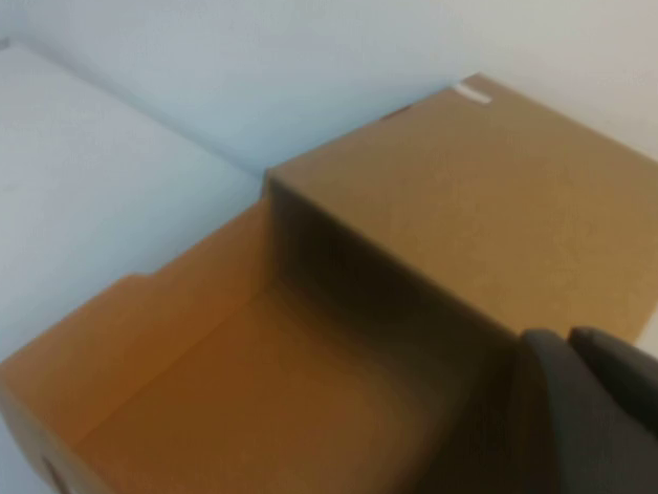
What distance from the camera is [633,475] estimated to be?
0.06 m

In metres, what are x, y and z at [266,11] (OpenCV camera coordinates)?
(-0.075, -0.283, 0.765)

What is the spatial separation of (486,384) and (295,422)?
17.1 centimetres

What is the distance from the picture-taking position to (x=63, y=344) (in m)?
0.40

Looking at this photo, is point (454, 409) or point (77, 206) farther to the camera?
point (77, 206)

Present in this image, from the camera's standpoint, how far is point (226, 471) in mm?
459

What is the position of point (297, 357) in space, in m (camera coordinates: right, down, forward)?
(-0.027, 0.094, 0.540)

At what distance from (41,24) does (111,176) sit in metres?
0.34

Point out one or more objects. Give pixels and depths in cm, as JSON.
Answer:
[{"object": "drawer", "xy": [234, 403], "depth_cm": 49.9}]

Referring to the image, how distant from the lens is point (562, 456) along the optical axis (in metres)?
0.07

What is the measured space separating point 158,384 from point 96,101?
0.68 m

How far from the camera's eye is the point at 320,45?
0.74 meters

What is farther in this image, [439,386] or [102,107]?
[102,107]

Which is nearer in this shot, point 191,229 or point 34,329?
point 34,329

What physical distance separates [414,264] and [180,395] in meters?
0.21

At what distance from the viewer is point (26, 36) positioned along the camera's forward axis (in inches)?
42.90

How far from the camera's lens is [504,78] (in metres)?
0.66

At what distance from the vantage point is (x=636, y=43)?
58.1cm
